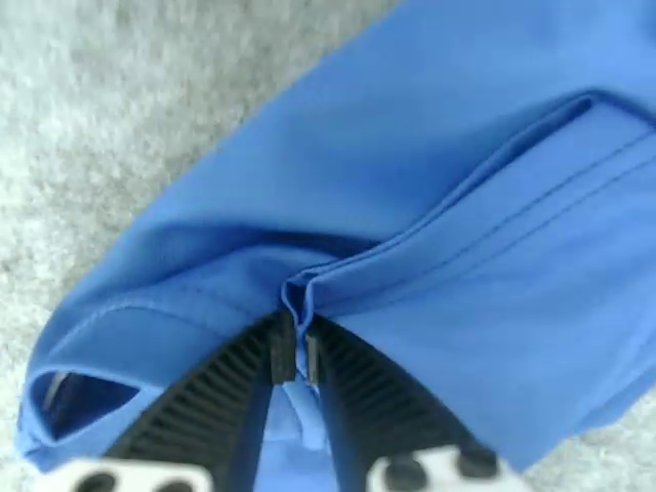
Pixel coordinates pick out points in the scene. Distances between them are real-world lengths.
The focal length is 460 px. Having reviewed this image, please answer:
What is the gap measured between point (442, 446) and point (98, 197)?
10.6 cm

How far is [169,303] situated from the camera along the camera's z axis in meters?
0.12

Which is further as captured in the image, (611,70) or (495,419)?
(495,419)

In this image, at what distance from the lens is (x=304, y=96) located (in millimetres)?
109

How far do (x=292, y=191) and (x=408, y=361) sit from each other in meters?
0.06

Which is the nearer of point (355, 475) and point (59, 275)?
point (355, 475)

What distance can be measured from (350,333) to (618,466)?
0.447 feet

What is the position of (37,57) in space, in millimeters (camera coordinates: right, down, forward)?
(-70, -46, 112)

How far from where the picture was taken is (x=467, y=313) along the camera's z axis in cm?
13.0

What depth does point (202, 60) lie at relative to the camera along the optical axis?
0.11 meters

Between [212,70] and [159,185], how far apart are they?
0.111 ft

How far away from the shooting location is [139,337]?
116 millimetres

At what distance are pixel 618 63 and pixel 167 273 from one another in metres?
0.12

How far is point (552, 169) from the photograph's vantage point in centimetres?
11.5

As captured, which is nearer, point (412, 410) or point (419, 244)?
point (412, 410)

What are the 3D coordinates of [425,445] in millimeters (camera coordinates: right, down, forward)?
(18, 35, 82)

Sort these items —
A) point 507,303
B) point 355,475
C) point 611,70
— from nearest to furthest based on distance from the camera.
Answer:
point 355,475 → point 611,70 → point 507,303

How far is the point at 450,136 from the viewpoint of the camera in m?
0.11

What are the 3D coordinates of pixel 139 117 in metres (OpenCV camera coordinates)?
(-0.047, -0.033, 0.118)

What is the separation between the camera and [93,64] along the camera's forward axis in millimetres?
113

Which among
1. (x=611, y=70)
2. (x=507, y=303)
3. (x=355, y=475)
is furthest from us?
(x=507, y=303)

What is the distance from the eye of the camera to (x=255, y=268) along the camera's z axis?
4.83 inches

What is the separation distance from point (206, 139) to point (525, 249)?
0.09m
